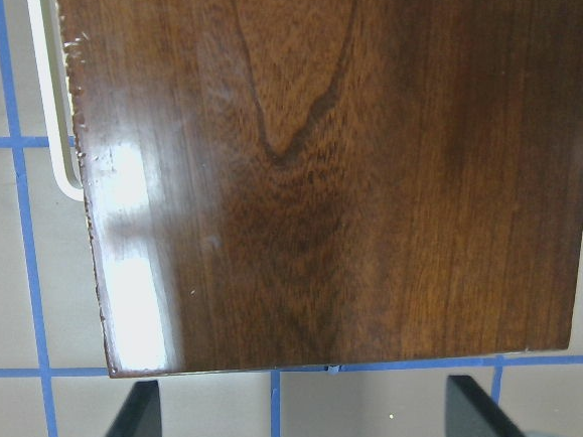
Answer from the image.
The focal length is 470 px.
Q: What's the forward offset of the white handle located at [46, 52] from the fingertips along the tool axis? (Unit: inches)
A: Roughly 6in
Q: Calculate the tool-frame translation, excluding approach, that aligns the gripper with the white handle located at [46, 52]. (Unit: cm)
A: Left by 15cm, then up by 14cm
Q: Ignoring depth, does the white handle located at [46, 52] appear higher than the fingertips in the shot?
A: Yes
